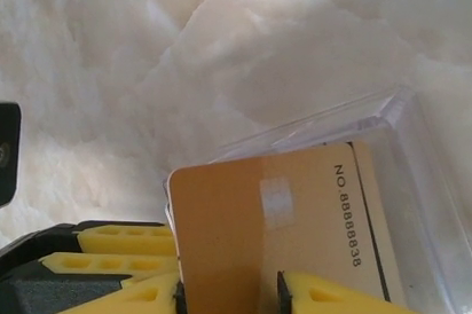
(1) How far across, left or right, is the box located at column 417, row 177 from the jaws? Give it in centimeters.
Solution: Should be 5.9 centimeters right.
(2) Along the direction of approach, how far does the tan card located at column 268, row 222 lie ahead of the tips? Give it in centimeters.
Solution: That'd be 0.9 centimeters.
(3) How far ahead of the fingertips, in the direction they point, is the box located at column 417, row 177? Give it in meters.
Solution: Roughly 0.055 meters ahead of the tips.
